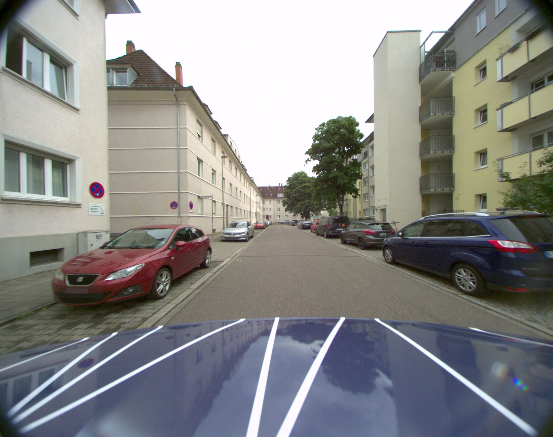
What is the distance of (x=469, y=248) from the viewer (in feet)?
12.9

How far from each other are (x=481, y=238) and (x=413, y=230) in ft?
6.28

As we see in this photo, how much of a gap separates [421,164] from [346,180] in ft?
42.1

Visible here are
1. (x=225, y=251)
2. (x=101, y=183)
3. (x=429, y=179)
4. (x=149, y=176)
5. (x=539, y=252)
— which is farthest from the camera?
(x=429, y=179)

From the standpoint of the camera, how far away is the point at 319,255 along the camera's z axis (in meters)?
8.94

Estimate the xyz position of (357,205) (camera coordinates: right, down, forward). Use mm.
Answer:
(16340, -3165, 39935)

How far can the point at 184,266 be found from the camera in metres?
4.67

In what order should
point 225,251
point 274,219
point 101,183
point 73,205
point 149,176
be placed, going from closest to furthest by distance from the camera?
point 73,205 → point 101,183 → point 225,251 → point 149,176 → point 274,219

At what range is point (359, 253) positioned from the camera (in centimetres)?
965

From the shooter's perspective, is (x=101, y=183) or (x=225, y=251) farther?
(x=225, y=251)

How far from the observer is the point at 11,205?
4.69 metres

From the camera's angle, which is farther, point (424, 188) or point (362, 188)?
point (362, 188)

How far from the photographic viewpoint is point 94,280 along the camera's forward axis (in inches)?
120

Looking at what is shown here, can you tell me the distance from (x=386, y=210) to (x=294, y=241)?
835 centimetres

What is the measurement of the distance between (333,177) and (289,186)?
121ft

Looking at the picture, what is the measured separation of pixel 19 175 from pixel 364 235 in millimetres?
12015

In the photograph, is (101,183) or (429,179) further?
(429,179)

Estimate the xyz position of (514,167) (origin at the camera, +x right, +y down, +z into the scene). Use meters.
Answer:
(12.06, -2.69, 9.90)

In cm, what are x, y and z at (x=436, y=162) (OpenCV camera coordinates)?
(1280, -468, 1566)

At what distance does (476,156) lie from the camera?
498 inches

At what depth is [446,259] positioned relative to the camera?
4329 mm

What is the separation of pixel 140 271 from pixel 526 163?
16.1 meters

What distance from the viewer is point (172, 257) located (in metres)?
4.26
